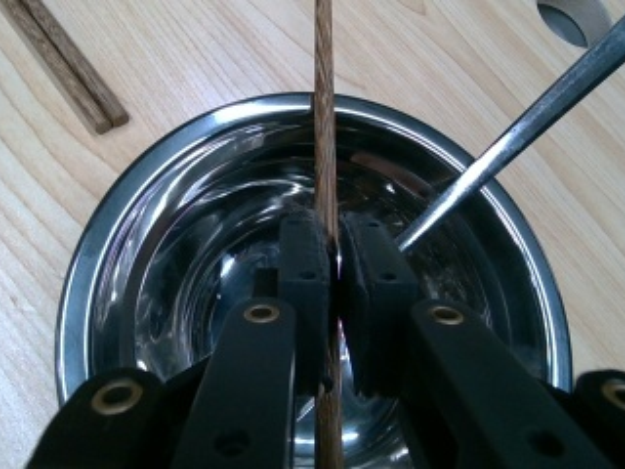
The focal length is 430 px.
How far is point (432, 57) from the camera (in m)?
0.22
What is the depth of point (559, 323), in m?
0.12
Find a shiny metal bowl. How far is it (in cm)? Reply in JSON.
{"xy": [178, 241], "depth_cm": 12.6}
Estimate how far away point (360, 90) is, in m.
0.20
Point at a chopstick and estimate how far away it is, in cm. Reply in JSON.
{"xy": [88, 92], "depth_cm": 17.0}
